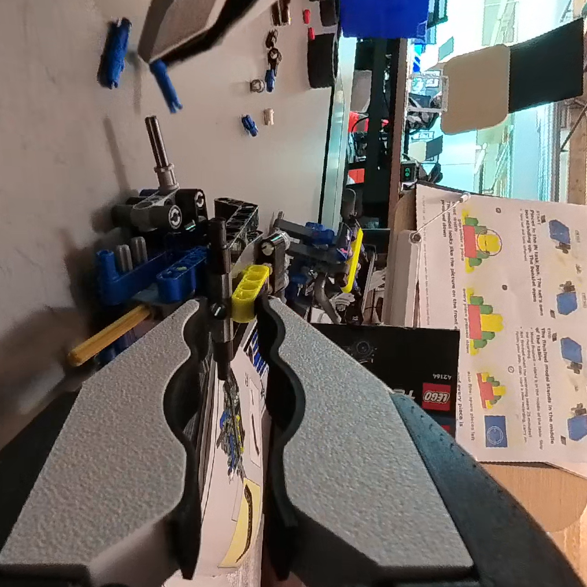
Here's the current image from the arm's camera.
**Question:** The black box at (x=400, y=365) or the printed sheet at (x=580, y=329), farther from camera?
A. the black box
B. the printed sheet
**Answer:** B.

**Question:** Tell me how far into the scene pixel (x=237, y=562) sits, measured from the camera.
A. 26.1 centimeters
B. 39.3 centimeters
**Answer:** A.

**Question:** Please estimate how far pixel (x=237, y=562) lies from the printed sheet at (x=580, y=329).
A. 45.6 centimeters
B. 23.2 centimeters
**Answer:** A.

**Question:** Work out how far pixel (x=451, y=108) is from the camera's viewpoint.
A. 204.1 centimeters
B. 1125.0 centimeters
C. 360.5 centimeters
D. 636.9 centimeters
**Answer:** A.

